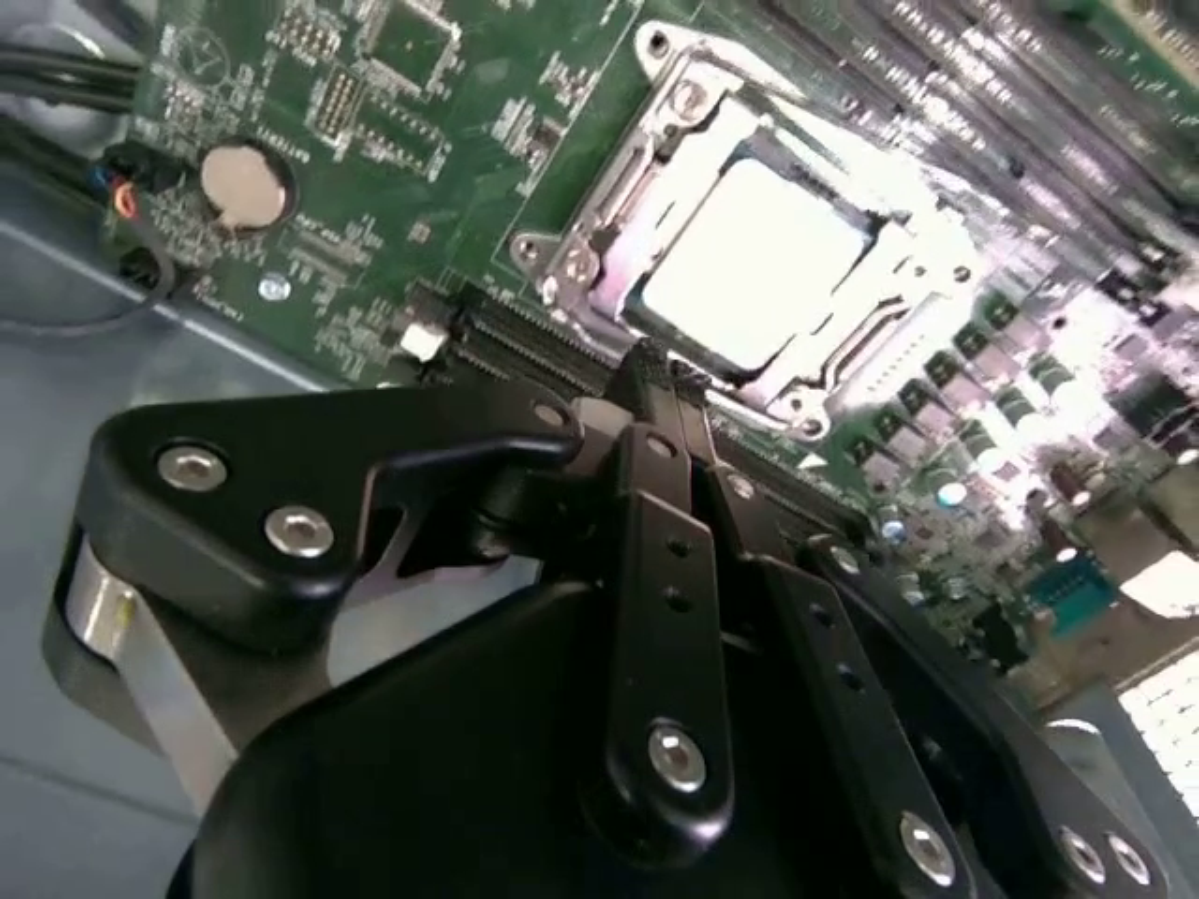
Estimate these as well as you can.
Input: Before I do anything, I need to know how wide the cpu is. Answer in meters.
Output: I'd estimate 0.041 m.
Input: Give me the depth of the green motherboard. Answer in meters.
Output: 0.172 m or so.
Input: What's the distance to the cpu from the camera position? Answer in meters.
Output: Close to 0.179 m.
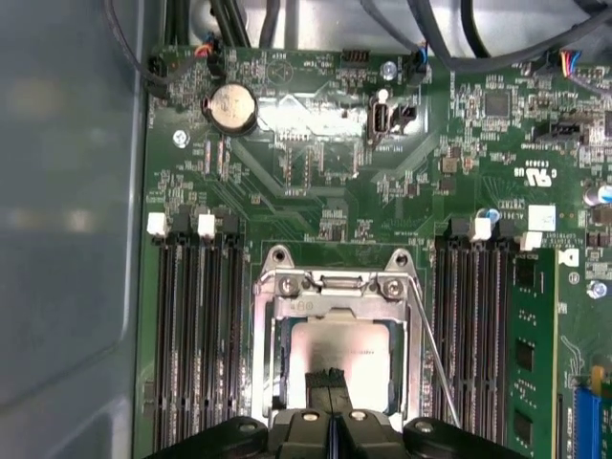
Input: Before I do anything, I need to know how wide the round silver battery is. Answer in meters.
Output: I'd estimate 0.023 m.
Input: Give me the depth of the cpu. Answer in meters.
Output: 0.164 m or so.
Input: What's the distance to the green memory stick from the camera position? Answer in meters.
Output: Close to 0.153 m.
